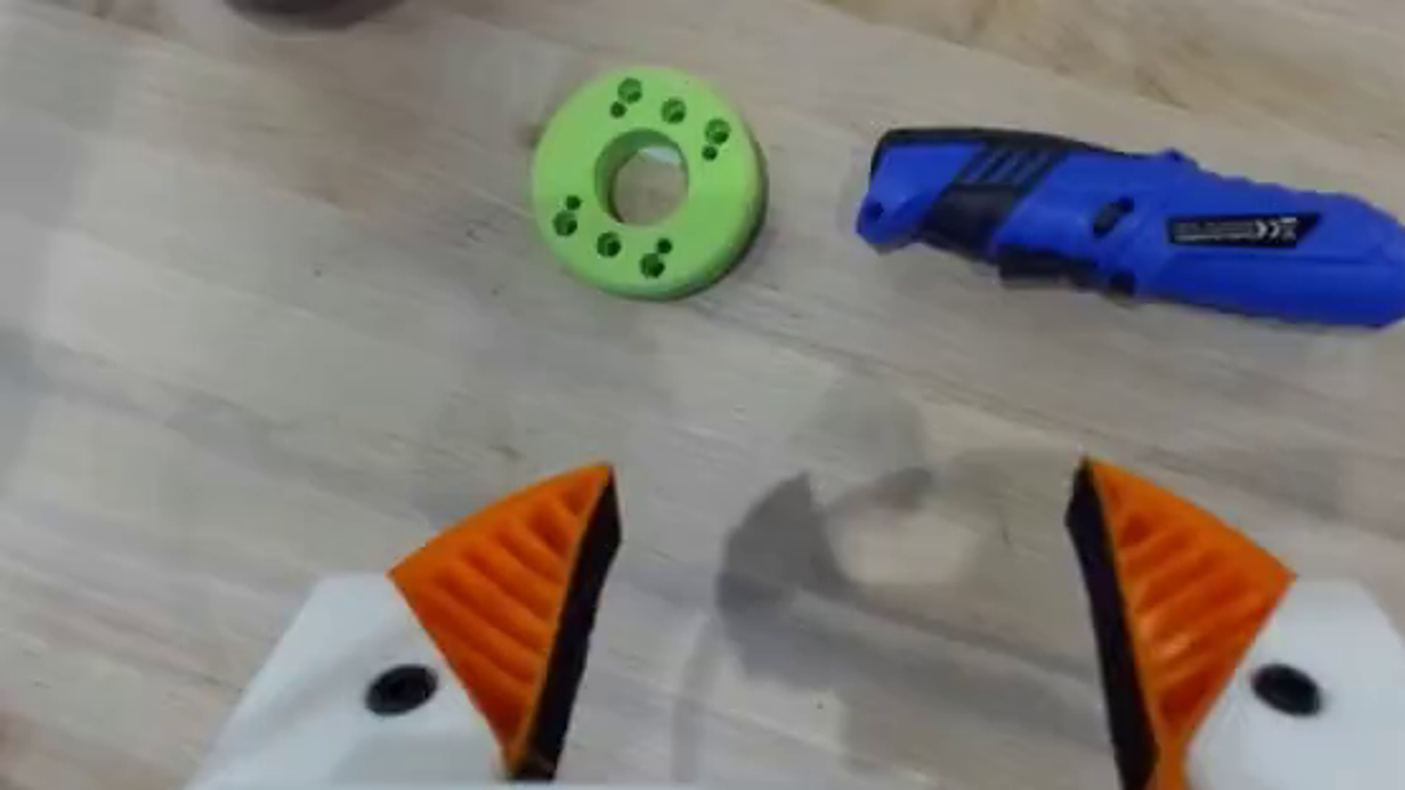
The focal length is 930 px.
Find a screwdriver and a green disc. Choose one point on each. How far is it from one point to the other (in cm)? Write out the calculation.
Screwdriver: at (1140, 226), depth ≈ 32.2 cm
Green disc: at (639, 110), depth ≈ 35.8 cm
Gap in the image plane ≈ 18.9 cm
Depth gap = 35.8 − 32.2 = 3.6 cm
Total distance = √(gap in the image plane² + depth gap²) = √(18.9² + 3.6²) = 19.2 cm
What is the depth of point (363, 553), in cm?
38.3
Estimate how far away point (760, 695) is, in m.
0.368
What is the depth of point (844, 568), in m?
0.367
